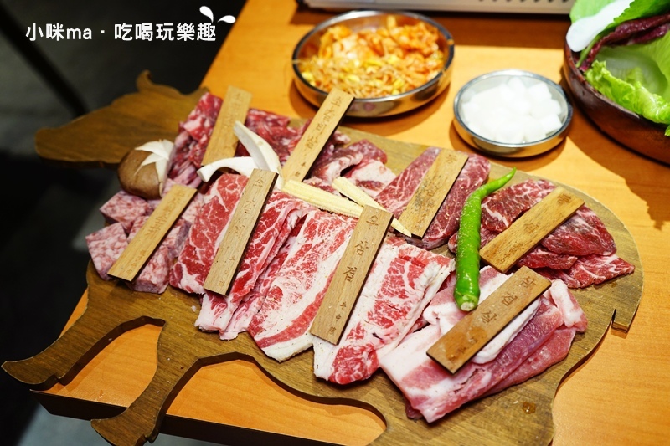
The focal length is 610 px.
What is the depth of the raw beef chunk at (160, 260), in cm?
53.0
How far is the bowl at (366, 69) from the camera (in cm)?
67.8
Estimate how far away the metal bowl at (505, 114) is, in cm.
60.1
